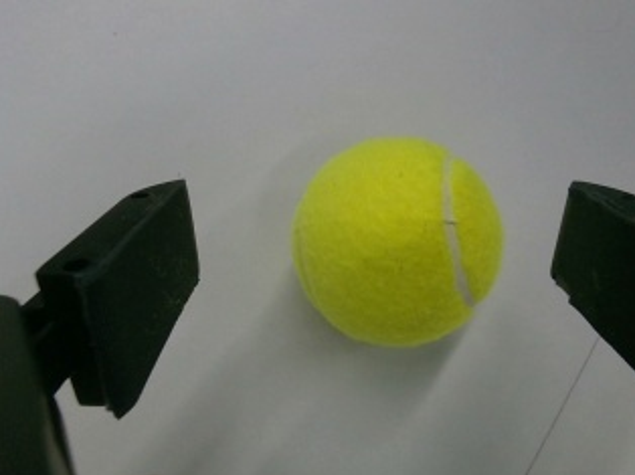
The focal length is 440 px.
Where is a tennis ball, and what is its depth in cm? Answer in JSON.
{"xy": [399, 241], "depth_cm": 11.2}
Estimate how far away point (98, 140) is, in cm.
18.0
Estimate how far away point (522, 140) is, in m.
0.216
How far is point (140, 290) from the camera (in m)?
0.077
